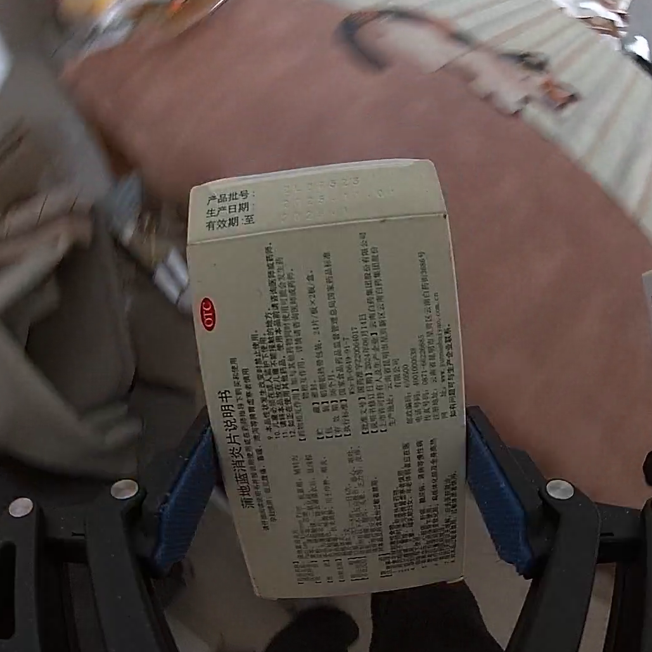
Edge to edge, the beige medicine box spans 6.7 centimeters.
